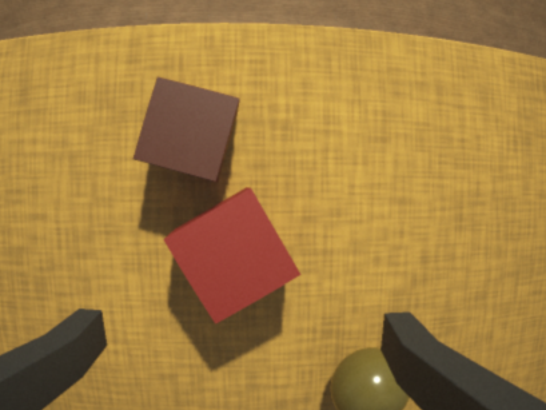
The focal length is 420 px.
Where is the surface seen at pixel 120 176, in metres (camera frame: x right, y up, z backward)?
(-0.103, 0.019, -0.271)

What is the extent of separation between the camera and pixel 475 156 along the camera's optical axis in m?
0.298

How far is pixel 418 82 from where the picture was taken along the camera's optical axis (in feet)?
0.952

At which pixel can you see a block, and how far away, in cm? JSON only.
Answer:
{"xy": [231, 255], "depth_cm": 22.6}

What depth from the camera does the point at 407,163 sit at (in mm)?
292

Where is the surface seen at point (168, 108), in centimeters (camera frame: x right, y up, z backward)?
(-5.8, 5.4, -22.5)

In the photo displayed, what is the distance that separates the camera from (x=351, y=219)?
29.0cm

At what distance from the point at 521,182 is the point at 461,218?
67mm

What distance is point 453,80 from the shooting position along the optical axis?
0.293 m

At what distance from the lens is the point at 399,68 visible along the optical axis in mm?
288

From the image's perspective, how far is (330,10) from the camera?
1202 mm

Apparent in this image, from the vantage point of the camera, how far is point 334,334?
0.961 ft

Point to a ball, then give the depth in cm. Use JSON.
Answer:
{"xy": [366, 389], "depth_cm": 24.4}

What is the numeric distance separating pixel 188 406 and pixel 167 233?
0.132m
